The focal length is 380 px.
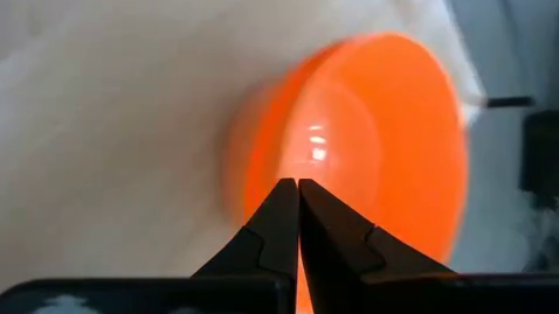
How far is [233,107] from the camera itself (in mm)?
173

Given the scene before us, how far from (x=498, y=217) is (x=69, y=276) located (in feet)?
7.983

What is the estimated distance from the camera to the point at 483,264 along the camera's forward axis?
215.1cm

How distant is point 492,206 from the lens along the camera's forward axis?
6.993 ft

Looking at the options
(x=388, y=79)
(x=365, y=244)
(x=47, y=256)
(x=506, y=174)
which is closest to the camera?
(x=365, y=244)

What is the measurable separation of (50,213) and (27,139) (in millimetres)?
28

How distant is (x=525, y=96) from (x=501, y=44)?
384mm

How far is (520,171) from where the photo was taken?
7.384 ft

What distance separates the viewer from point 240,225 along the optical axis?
0.605 feet

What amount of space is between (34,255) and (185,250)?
0.190 ft

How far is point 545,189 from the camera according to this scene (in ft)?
7.288

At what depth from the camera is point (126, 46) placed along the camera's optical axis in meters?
0.145

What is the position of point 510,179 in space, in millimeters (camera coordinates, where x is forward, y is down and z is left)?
(2194, 124, -1314)

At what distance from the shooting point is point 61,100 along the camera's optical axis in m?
0.135

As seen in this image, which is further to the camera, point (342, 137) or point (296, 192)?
point (342, 137)

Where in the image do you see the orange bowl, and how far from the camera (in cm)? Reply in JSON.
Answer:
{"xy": [365, 148], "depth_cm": 20.2}

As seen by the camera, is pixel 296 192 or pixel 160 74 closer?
pixel 296 192

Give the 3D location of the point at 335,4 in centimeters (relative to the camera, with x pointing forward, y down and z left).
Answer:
(19.6, -8.0, -2.9)
